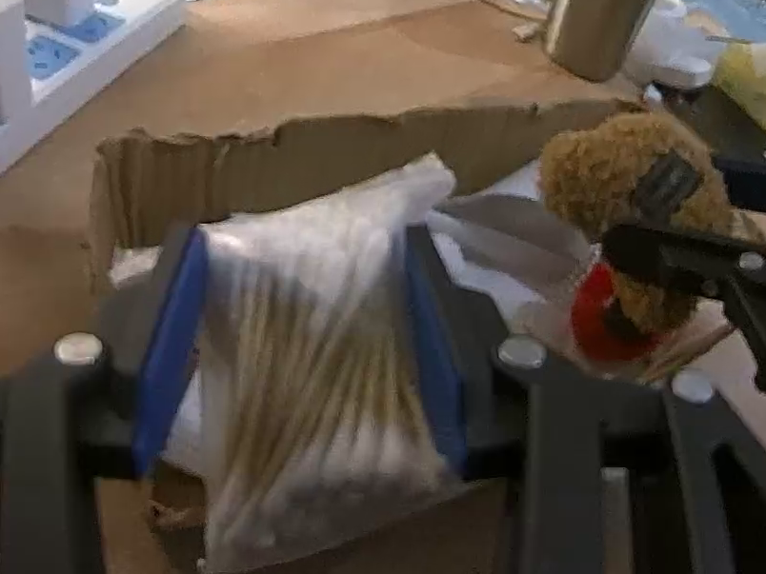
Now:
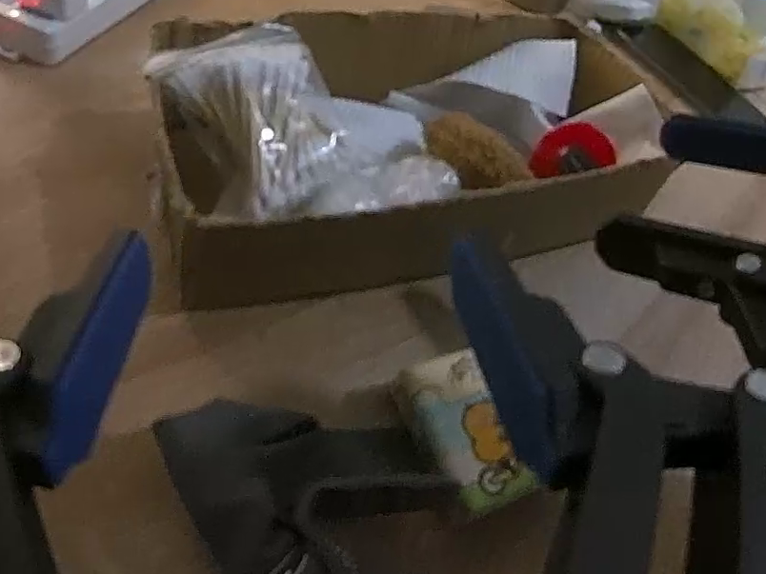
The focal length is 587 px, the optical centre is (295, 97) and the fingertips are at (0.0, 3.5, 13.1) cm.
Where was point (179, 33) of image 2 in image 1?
[134, 159]
